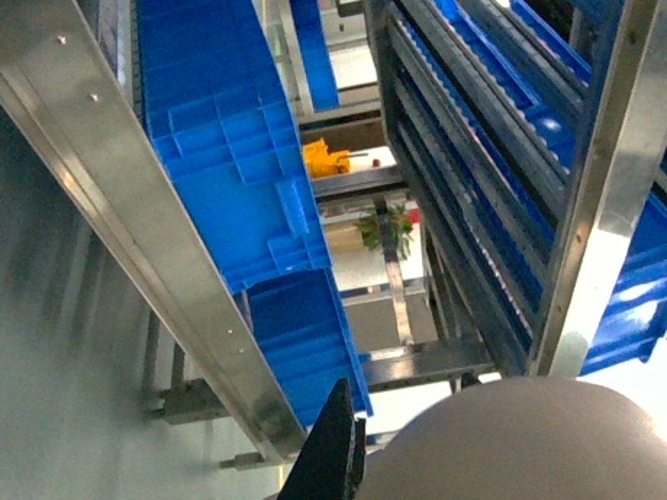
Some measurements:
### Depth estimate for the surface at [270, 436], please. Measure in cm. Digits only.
106.4

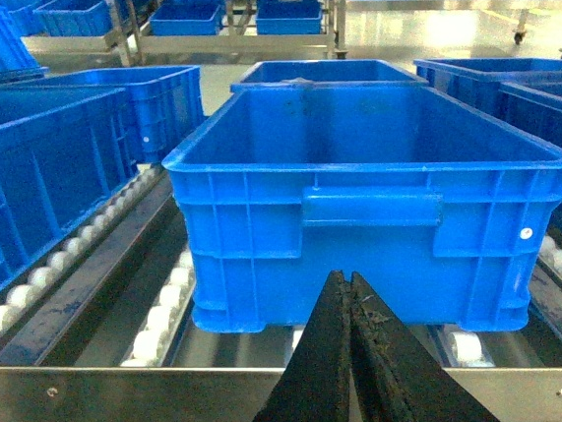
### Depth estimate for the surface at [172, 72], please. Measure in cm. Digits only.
112.0

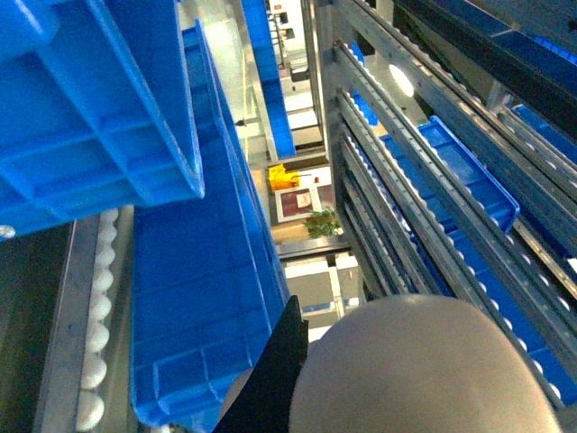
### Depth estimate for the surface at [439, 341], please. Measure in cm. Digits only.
6.5

